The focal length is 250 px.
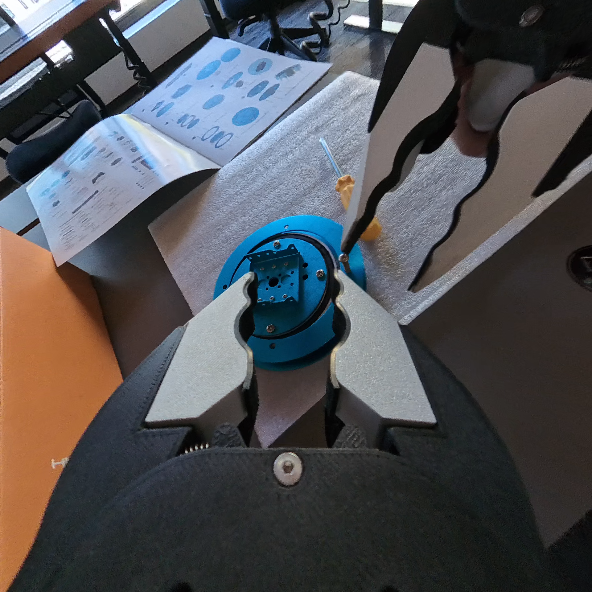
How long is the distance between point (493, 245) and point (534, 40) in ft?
0.36

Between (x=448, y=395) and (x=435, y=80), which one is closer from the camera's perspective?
(x=448, y=395)

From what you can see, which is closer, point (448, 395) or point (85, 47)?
point (448, 395)

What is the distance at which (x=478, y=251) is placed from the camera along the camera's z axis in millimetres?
173

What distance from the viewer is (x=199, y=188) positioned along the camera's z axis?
0.982 feet

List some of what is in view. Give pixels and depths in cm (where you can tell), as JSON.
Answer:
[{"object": "blue bracket", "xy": [277, 277], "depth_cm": 18.5}, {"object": "open booklet", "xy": [166, 128], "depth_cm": 38.0}, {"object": "yellow-handled screwdriver", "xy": [346, 190]}]

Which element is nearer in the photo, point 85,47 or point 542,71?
point 542,71

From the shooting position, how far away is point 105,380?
199 mm

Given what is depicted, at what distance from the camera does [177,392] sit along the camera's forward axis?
0.228 ft

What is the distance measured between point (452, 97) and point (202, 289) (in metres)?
0.22

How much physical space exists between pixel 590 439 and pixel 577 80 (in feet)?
0.53

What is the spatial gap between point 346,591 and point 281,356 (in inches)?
4.87

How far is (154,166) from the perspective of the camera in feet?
0.98

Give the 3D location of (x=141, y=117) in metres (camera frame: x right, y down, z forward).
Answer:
(-0.259, -0.299, 0.416)

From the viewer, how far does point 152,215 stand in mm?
306

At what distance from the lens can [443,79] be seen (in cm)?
11.3

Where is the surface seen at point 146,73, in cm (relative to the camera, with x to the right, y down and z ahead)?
(-69.1, -102.8, 114.8)

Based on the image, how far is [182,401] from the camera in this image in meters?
0.07
